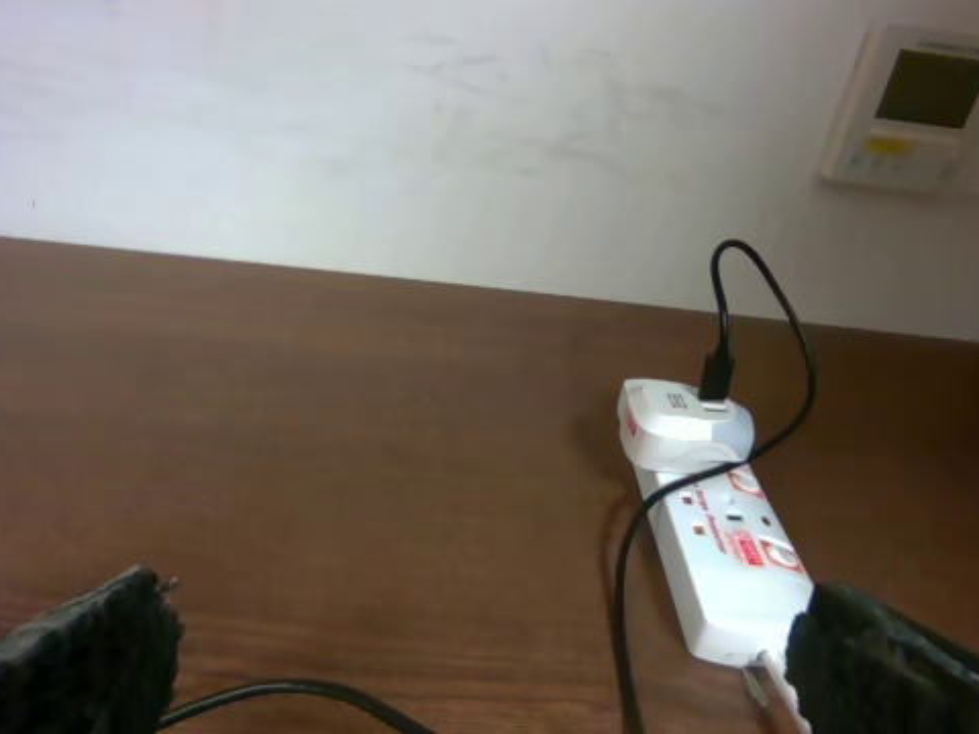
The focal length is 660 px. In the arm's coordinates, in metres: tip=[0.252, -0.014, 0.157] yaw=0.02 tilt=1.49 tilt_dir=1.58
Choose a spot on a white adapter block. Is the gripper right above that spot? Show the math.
White adapter block: pixel (680, 421)
Where the gripper would land: below the image
Offset right in the image ≈ 0.115 m
Offset up in the image ≈ 0.232 m
Image right, in the arm's axes = (cos(yaw), sin(yaw)) = (cos(0.02), sin(0.02)) = (1.000, 0.020)
Image up, in the arm's axes = (-sin(yaw), cos(yaw)) = (-0.020, 1.000)
Move = offset right × image right + offset up × image up = 0.115 × (1.000, 0.020) + 0.232 × (-0.020, 1.000) = (0.110, 0.234) m
Goal = tip + move = (0.252, -0.014) + (0.110, 0.234) = (0.362, 0.220) m
Distance to move = √(0.110² + 0.234²) = 0.259 m
Lined up (within 0.02 m)? 0.259 ≥ 0.02, so no
